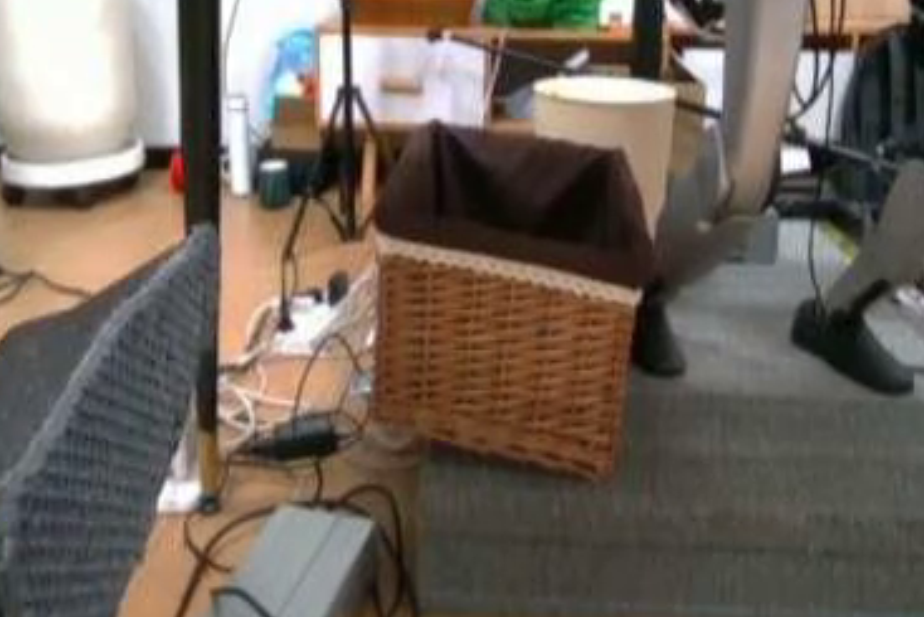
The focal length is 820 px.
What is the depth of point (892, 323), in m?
1.34
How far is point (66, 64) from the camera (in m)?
2.18
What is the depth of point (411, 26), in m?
2.25
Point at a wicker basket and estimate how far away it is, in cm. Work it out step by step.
Location: (504, 358)
Edges: (379, 334), (626, 384)
Size in the image = √((626 - 379)² + (384 - 334)²) = 252 px
Physical size ≈ 28.8 cm
Distance = focal length × physical size / size in the image = 820 × 28.8 / 252 = 93.7 cm
